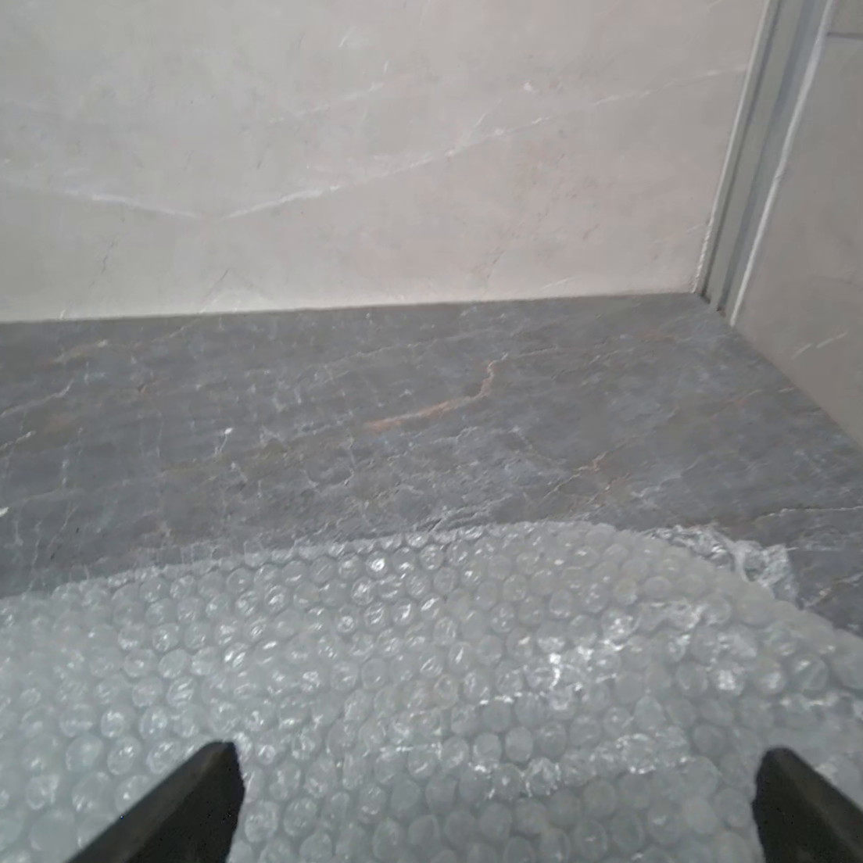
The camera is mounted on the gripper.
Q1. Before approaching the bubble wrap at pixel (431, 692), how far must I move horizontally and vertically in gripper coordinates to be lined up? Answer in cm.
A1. Left by 2.9cm, down by 6.3cm

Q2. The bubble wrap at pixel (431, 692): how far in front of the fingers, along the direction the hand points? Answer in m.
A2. 0.073m

